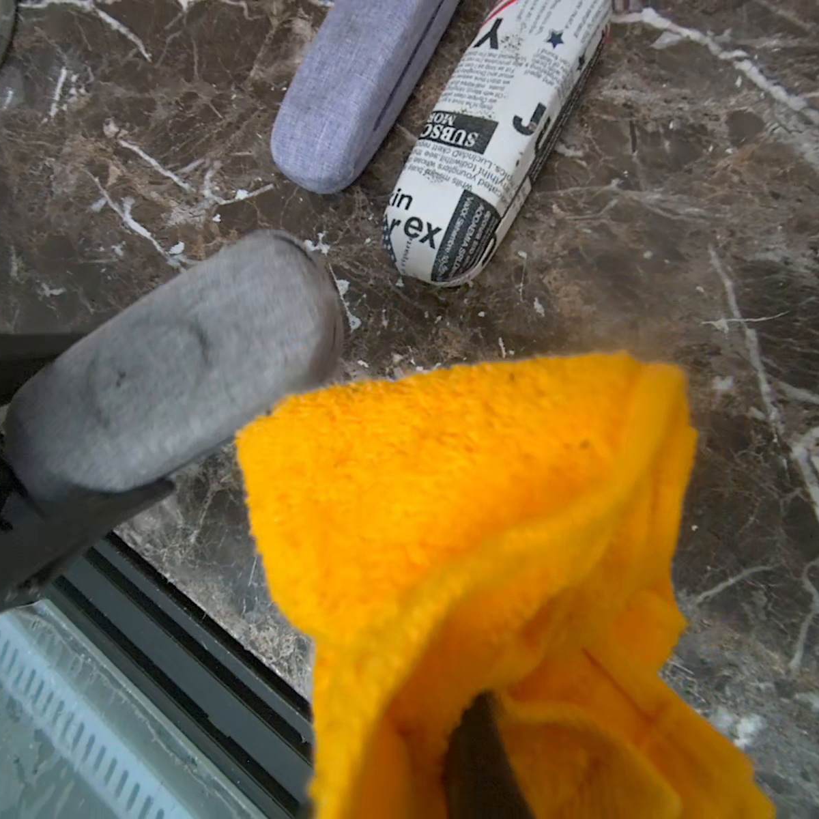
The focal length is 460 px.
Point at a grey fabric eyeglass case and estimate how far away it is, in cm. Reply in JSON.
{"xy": [377, 38], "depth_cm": 24.1}
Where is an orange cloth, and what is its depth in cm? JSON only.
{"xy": [464, 501], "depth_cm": 8.0}
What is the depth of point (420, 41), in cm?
25.1
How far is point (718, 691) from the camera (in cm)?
20.4
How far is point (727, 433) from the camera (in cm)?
21.2
